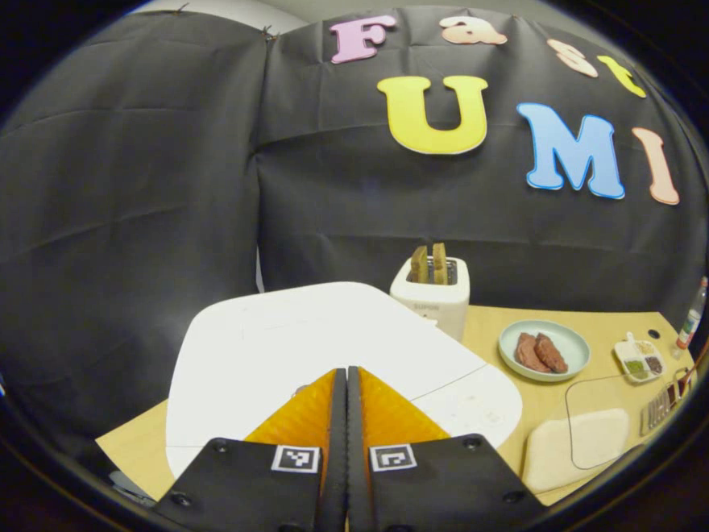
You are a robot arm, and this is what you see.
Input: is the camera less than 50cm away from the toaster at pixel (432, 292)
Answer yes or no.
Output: yes
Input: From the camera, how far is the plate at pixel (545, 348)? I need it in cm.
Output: approximately 39cm
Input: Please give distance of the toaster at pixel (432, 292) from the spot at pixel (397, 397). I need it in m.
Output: approximately 0.32m
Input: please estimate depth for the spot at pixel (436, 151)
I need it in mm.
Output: approximately 649mm
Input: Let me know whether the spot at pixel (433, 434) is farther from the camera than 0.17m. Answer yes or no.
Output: no
